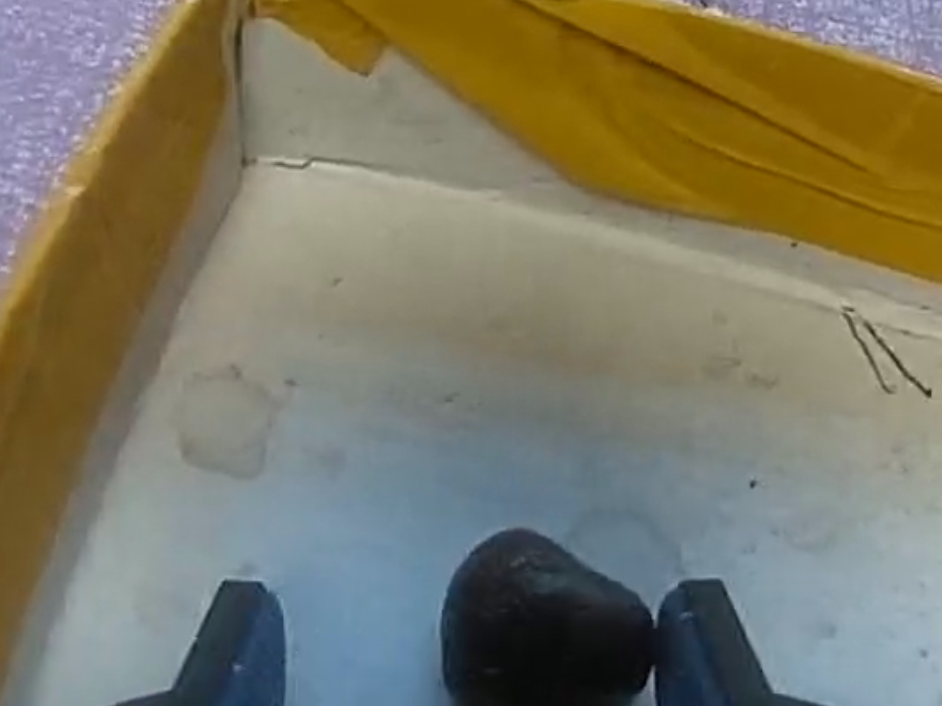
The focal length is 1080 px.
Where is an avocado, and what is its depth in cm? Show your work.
Pixel: (546, 634)
Edge pixels: (447, 588), (631, 703)
Size in pixels = √((631 - 447)² + (703 - 588)²) = 217 px
Real size ≈ 2.5 cm
Depth = focal length × real size / size in pixels = 1080 × 2.5 / 217 = 12.4 cm
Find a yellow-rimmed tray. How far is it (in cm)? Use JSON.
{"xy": [57, 245], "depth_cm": 11.1}
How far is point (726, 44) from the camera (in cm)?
13.9
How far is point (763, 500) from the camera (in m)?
0.149
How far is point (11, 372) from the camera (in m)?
0.106
